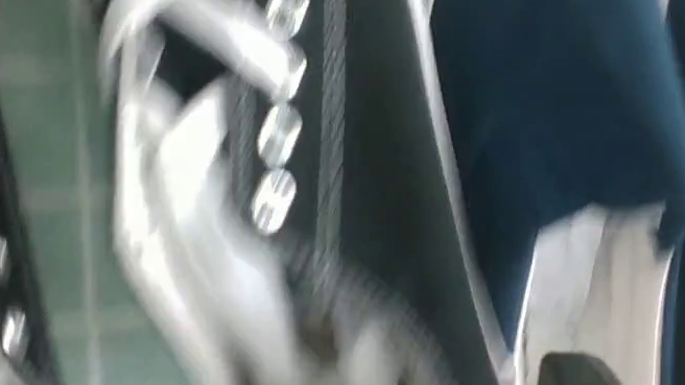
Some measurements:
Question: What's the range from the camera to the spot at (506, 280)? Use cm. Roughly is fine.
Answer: About 28 centimeters from the camera.

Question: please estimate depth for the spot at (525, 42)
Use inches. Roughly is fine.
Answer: The spot at (525, 42) sits about 11 inches away.

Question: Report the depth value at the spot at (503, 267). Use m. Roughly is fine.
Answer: The depth is 0.28 meters.

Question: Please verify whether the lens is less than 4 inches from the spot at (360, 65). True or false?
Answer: false

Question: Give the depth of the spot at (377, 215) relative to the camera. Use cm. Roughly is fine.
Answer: I'd estimate 22 centimeters.

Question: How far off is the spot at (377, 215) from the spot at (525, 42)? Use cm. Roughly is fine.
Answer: About 10 centimeters.

